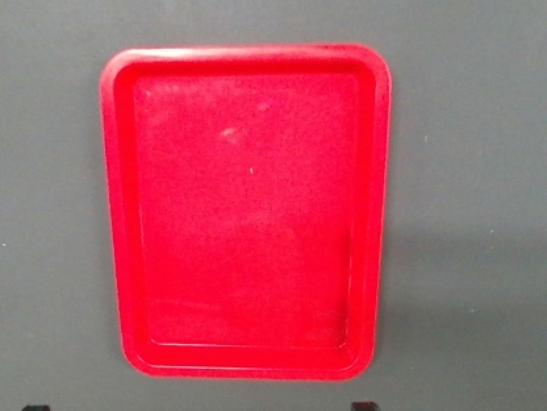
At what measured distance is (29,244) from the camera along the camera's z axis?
0.530 meters

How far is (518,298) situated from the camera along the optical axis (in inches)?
21.30

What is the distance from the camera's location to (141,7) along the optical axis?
0.481 meters

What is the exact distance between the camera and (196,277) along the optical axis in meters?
0.537

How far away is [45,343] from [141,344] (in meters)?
0.117

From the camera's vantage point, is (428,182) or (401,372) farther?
(401,372)

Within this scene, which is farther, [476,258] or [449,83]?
[476,258]

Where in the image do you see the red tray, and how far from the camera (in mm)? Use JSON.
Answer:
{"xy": [245, 212], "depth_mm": 522}

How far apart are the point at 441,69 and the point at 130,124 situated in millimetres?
298

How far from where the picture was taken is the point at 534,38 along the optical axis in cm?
48.9

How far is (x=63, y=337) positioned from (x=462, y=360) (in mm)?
443

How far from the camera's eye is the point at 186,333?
1.809 ft

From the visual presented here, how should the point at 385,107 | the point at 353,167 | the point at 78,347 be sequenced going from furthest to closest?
the point at 78,347, the point at 353,167, the point at 385,107

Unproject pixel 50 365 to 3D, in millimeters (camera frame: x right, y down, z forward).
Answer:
(-259, 185, 560)

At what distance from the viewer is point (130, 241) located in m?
0.516

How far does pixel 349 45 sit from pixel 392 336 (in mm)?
300

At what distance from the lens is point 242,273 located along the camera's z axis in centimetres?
53.6

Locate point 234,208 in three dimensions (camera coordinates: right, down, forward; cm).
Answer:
(-4.0, 0.4, 52.1)
